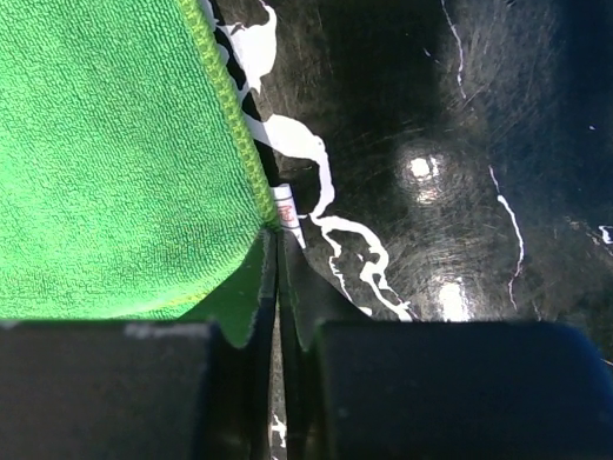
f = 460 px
[request] Determine how far the end effector tips are from the green towel near (55,107).
(A) 8.0 cm (B) 15.0 cm
[reply] A
[request] Quick one: depth of the small white label near (288,206)?
(A) 14.9 cm (B) 8.4 cm
[reply] A
